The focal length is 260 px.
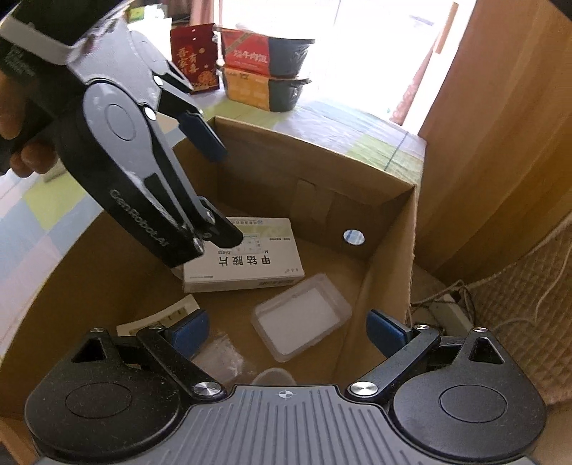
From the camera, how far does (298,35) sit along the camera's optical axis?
358 millimetres

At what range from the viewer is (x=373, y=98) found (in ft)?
4.589

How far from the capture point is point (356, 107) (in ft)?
1.886

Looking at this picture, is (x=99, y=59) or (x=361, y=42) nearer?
(x=99, y=59)

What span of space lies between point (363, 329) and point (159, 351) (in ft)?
0.598

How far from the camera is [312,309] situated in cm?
26.8

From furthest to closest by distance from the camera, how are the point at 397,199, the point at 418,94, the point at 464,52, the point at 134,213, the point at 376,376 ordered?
the point at 418,94, the point at 464,52, the point at 397,199, the point at 134,213, the point at 376,376

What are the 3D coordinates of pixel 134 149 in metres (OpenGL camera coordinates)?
(-0.058, 0.038, -0.087)

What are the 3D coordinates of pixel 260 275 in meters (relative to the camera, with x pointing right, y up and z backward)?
(-0.023, -0.025, -0.253)

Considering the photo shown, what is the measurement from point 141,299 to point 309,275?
186 millimetres

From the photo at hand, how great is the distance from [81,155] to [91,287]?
0.474 ft

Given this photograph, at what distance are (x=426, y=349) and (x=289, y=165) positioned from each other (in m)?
0.216

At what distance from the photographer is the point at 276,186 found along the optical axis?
281 mm

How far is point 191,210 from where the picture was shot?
4.88 inches

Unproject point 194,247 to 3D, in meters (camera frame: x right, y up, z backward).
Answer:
(-0.039, 0.001, -0.112)

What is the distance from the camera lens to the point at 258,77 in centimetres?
42.2

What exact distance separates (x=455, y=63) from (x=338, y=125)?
311 mm

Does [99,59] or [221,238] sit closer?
[99,59]

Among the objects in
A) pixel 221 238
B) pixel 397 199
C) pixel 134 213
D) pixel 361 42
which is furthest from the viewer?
pixel 361 42

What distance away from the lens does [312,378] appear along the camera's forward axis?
235 millimetres

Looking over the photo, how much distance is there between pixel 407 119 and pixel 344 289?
4.062ft

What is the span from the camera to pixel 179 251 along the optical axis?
11.0cm
